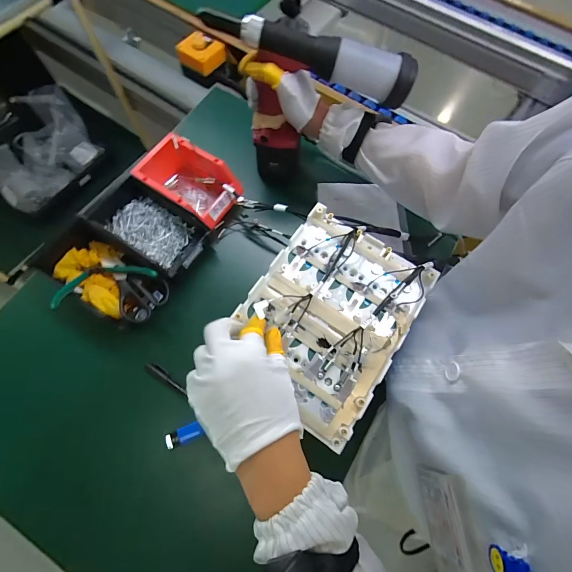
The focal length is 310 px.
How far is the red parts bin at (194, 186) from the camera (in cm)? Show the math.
Edge pixels: (150, 150), (232, 206)
Physical span: about 17.7 cm
Apparent span = sqrt((232 - 150)^2 + (206 - 150)^2) = 99 px
Distance = focal length * physical span / apparent span = 310 * 17.7 / 99 = 55.4 cm
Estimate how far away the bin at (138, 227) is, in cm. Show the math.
Edge pixels: (101, 197), (197, 257)
Physical span: about 18.5 cm
Apparent span = sqrt((197 - 101)^2 + (257 - 197)^2) = 113 px
Distance = focal length * physical span / apparent span = 310 * 18.5 / 113 = 50.8 cm
